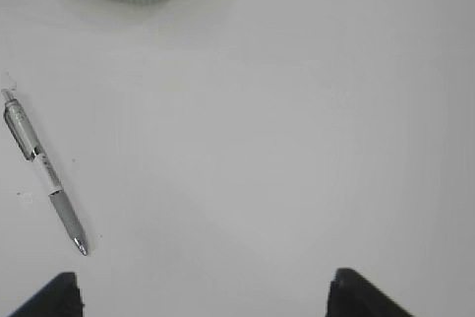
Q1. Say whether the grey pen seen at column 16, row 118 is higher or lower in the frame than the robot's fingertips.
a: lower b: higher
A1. b

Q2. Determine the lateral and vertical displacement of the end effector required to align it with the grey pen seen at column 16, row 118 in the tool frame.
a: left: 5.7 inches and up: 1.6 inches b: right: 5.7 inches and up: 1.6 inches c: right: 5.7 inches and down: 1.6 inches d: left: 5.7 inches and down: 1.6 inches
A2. d

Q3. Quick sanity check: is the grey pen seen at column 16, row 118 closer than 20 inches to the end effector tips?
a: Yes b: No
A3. a

